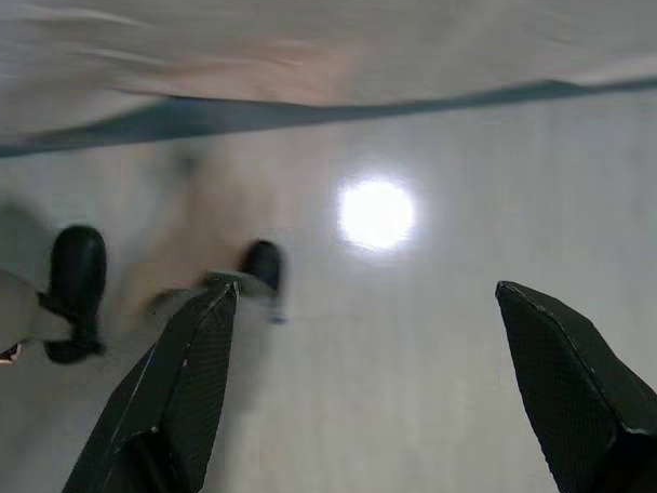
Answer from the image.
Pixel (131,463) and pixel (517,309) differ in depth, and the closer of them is pixel (131,463).
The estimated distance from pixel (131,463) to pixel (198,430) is 17 mm.
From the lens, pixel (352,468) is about 671 mm away.
